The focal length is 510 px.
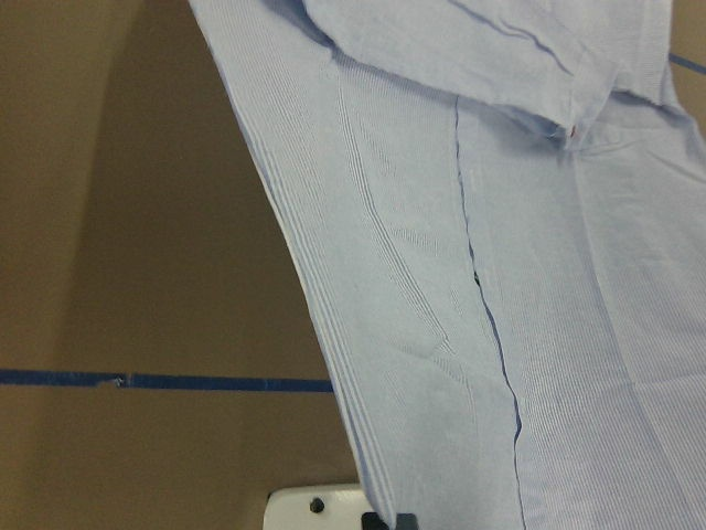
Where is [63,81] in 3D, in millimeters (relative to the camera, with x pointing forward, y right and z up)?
(352, -200, 129)

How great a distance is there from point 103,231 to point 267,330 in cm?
13.5

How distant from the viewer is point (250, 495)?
354 mm

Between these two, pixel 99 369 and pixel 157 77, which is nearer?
pixel 99 369

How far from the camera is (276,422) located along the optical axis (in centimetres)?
36.9

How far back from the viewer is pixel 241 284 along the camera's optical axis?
0.385 meters

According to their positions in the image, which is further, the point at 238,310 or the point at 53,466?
the point at 238,310

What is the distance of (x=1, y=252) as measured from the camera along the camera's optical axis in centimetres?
33.1

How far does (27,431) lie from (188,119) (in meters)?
0.235

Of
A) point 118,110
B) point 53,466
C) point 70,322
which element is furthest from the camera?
point 118,110

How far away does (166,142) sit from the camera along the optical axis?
376 millimetres

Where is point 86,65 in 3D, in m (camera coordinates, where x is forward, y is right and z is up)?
(0.358, -0.187, 0.142)

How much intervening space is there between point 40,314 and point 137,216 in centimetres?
8.9

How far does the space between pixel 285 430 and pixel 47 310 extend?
179 millimetres

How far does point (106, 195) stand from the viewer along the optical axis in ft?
1.185

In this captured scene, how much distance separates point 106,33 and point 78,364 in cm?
23.1

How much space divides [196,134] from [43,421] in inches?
8.67

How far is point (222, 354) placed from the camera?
1.212 ft

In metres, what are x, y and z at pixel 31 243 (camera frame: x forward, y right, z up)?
(0.340, -0.214, 0.016)

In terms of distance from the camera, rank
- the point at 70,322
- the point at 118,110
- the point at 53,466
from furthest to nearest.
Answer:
1. the point at 118,110
2. the point at 70,322
3. the point at 53,466

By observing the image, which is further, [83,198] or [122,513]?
[83,198]

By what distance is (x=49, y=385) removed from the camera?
12.90 inches

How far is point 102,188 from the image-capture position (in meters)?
0.361
